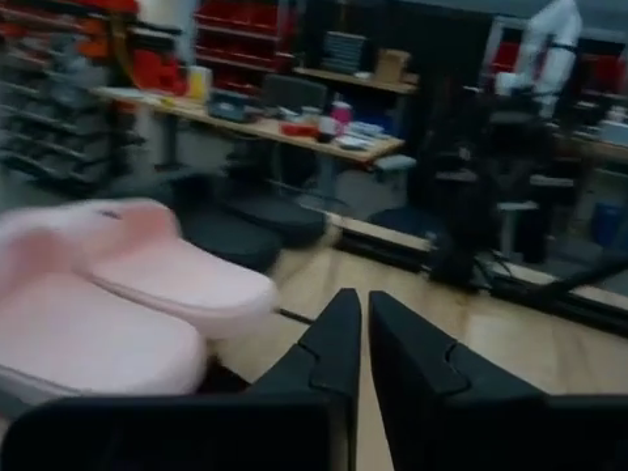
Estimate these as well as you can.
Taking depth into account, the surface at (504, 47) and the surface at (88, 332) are 194.9 inches apart.
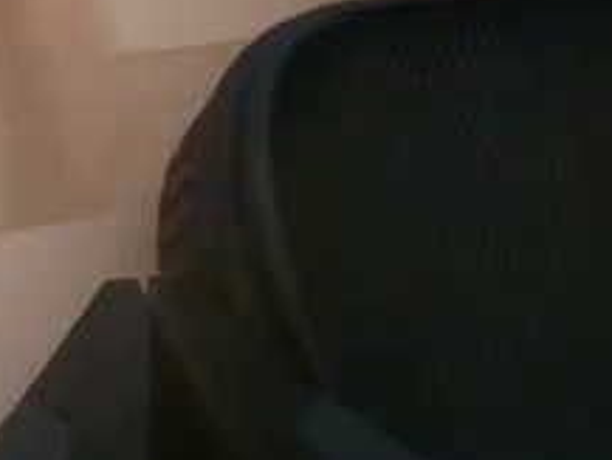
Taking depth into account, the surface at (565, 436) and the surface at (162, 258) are 2.1 inches apart.
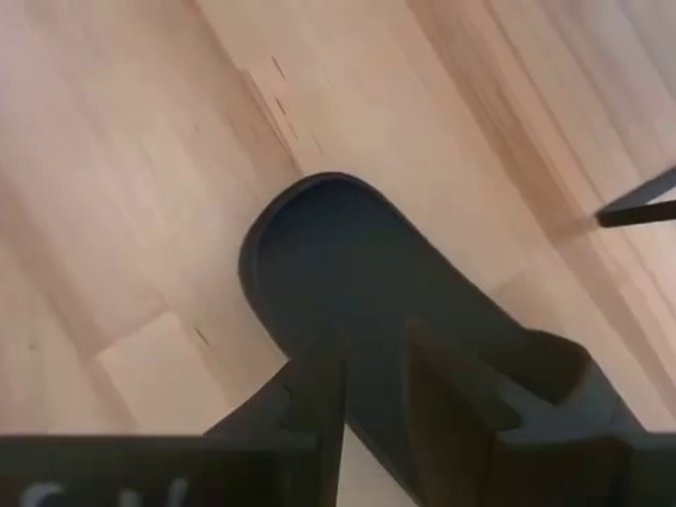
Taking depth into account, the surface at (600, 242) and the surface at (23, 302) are 12.8 inches apart.
